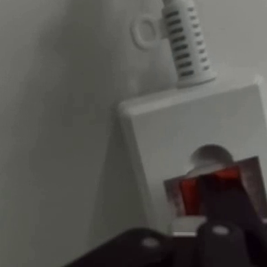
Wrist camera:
Query: Kindly provide the distance between the red switch seen at [189, 198] and point [235, 102]. I need it in m.
Result: about 0.035m
Query: From the camera's point of view, how much farther is point [10, 29] than point [235, 102] (m)?
Result: about 0.027m
Query: i need the depth for the red switch seen at [189, 198]
I need it in m.
Result: about 0.168m
Query: Is point [51, 257] more remote from the camera than point [198, 217]?
Result: yes
Query: How far do you reckon point [113, 108] is from point [220, 149] (m)?
Result: about 0.051m
Query: At what distance from the camera does point [113, 108] appear (m)?
Result: about 0.201m
